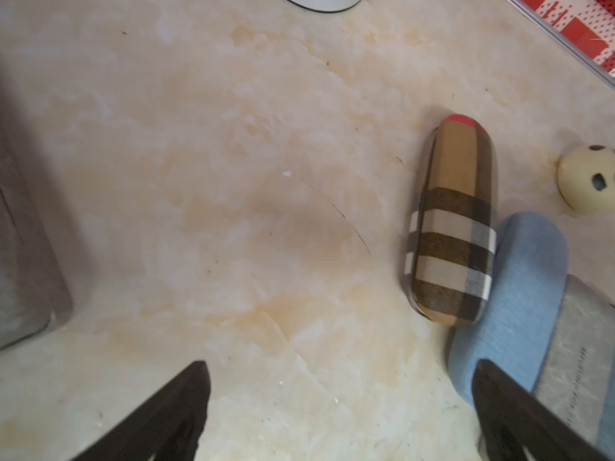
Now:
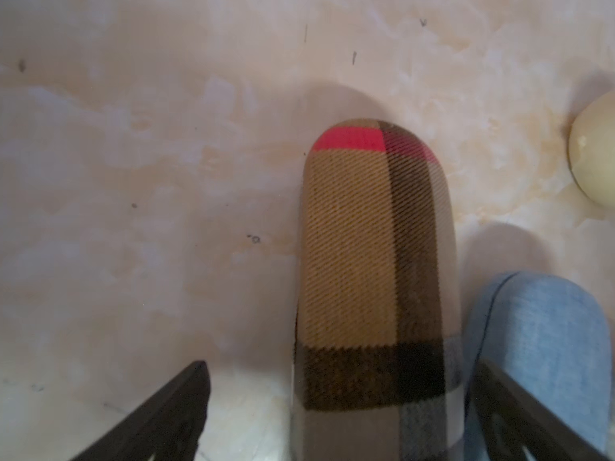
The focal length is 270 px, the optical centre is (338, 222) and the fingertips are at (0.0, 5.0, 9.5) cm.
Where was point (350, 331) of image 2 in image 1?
[457, 185]
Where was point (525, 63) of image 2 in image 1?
[536, 123]
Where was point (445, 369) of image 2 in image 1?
[490, 218]
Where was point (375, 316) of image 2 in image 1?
[467, 183]
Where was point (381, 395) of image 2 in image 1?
[466, 212]
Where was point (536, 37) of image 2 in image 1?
[543, 111]
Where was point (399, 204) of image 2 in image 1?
[479, 147]
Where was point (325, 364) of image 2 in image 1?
[446, 193]
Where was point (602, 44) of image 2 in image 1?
[582, 126]
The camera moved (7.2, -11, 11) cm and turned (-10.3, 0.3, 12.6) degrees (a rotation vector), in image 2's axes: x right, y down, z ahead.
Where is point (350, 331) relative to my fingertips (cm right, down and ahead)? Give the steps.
In image 1: (457, 185)
Lens distortion: small
Corrected for the turn = (457, 185) rotated by (10.3, -0.3, -12.6) degrees = (444, 108)
Shift in y = 108 - 331 = -223 px
Pixels from centre = 108 - 222 = -114 px
Depth = (focal length * move down - pixels from centre * move ahead) / shift = (270 * (-11) - (-114) * 11) / (-223) = (-2970 - (-1254)) / (-223) = -1716 / (-223) = 7.7 cm
Right of the camera: about 0.3 cm
Down from the camera: about 2.9 cm
From the fingertips = (right, down, depth) - fingertips = (0.3, 2.9, 7.7) - (0.0, 5.0, 9.5) = (0.3, -2.1, -1.8) cm
Between the fingers? no
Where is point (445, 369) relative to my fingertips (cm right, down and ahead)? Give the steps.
In image 1: (490, 218)
Lens distortion: small
Corrected for the turn = (490, 218) rotated by (10.3, -0.3, -12.6) degrees = (483, 135)
Shift in y = 135 - 369 = -234 px
Pixels from centre = 135 - 222 = -87 px
Depth = (focal length * move down - pixels from centre * move ahead) / shift = (270 * (-11) - (-87) * 11) / (-234) = (-2970 - (-957)) / (-234) = -2013 / (-234) = 8.6 cm
Right of the camera: about 3.4 cm
Down from the camera: about 4.4 cm
From the fingertips = (right, down, depth) - fingertips = (3.4, 4.4, 8.6) - (0.0, 5.0, 9.5) = (3.4, -0.6, -0.9) cm
Between the fingers? maybe
